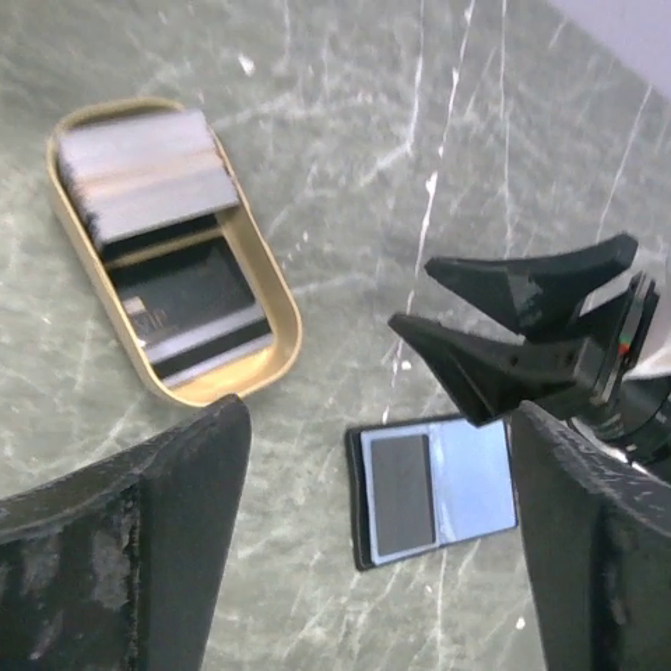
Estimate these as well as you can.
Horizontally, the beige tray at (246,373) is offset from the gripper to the left.
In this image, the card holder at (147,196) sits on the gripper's left.
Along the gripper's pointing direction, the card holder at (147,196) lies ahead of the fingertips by 19.6cm.
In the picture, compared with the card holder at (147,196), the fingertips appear lower.
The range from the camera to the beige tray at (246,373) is 41.2cm.
